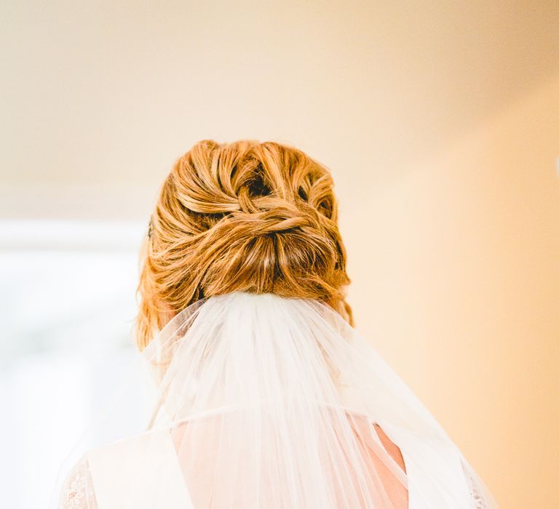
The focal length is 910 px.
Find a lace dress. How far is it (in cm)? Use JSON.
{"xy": [86, 490], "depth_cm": 85.2}
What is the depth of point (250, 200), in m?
0.969
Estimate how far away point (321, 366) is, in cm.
95.5
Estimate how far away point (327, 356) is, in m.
0.981
